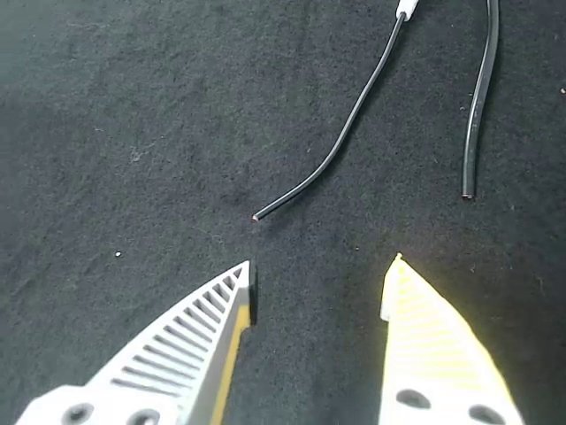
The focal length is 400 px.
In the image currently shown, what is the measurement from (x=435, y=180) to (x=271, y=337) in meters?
0.10

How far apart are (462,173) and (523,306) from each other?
2.27 inches

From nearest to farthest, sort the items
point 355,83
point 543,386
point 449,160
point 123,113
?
point 543,386 < point 449,160 < point 355,83 < point 123,113

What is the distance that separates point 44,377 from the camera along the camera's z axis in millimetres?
179

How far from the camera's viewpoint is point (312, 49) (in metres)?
0.21

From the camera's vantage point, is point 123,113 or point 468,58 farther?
point 123,113

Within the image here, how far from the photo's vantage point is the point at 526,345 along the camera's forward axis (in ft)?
0.49

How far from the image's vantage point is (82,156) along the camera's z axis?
8.53 inches

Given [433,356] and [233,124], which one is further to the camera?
[233,124]

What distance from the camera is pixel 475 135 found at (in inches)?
7.05

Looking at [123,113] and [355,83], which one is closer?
[355,83]

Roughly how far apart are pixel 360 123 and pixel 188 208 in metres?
0.09

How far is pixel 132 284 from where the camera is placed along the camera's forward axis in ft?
0.61

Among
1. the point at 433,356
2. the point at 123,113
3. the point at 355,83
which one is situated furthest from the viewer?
the point at 123,113

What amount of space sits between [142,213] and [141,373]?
0.12m

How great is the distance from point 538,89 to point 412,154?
63 millimetres

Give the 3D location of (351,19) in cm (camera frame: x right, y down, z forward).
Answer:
(4.1, -9.9, 21.4)

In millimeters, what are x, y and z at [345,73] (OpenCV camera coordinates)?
(36, -68, 204)

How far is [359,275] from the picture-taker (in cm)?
16.8

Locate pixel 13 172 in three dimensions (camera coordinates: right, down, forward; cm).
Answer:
(-14.3, -1.9, 22.2)

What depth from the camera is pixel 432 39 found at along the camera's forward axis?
0.20 metres

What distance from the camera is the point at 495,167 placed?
173 millimetres

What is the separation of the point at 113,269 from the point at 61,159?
7.3 centimetres
